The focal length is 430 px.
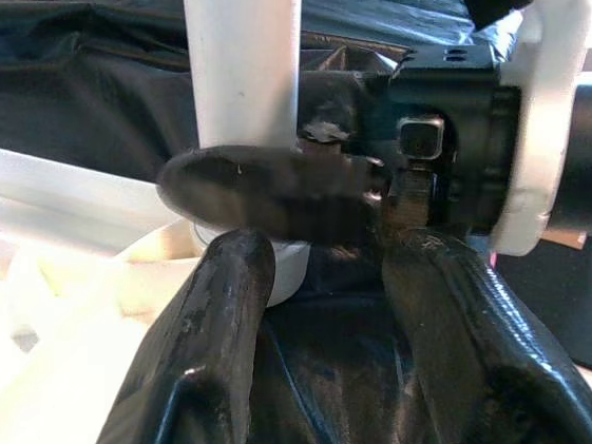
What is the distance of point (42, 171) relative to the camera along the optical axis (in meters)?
0.212

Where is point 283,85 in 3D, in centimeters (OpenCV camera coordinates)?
(-0.4, -3.9, 12.2)

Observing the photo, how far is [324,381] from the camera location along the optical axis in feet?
0.519

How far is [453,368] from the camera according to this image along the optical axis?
0.219 ft

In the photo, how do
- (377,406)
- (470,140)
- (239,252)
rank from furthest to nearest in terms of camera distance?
(377,406) > (470,140) > (239,252)

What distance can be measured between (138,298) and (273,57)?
0.098 meters

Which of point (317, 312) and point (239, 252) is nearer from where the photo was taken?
point (239, 252)

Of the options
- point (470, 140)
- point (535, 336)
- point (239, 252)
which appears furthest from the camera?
point (470, 140)

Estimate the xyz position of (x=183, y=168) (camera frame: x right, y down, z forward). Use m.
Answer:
(-0.032, -0.015, 0.122)

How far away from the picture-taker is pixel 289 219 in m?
0.118

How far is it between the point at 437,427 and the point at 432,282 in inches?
1.00

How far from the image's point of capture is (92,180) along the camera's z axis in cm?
20.4

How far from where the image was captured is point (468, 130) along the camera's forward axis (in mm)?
109

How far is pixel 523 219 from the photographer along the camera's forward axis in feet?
0.367

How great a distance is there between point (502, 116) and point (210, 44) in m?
0.077

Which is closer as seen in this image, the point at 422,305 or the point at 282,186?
the point at 422,305

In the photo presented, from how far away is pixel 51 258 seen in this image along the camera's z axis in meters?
0.173

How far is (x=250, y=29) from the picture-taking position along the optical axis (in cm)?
11.0

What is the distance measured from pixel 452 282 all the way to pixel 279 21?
0.265ft

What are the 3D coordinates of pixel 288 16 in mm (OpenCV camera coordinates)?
(-2, -54, 113)

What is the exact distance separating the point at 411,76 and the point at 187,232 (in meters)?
0.094

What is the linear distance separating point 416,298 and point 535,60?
2.50 inches

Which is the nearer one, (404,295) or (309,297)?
(404,295)
